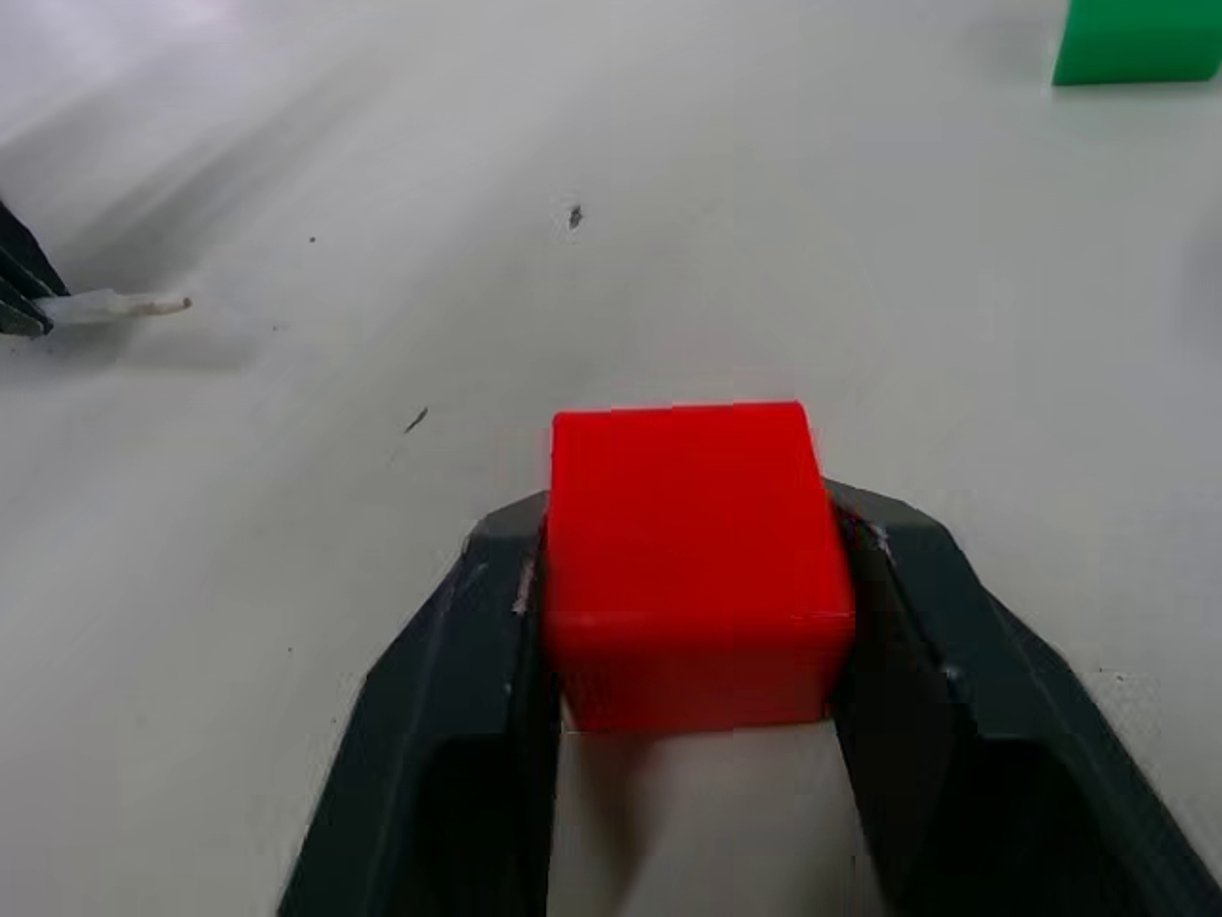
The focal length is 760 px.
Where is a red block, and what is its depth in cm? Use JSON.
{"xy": [697, 616], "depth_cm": 7.2}
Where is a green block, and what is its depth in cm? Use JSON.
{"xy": [1117, 39], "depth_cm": 14.5}
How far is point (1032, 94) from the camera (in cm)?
15.9
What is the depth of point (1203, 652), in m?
0.084
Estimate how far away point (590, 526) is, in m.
0.080
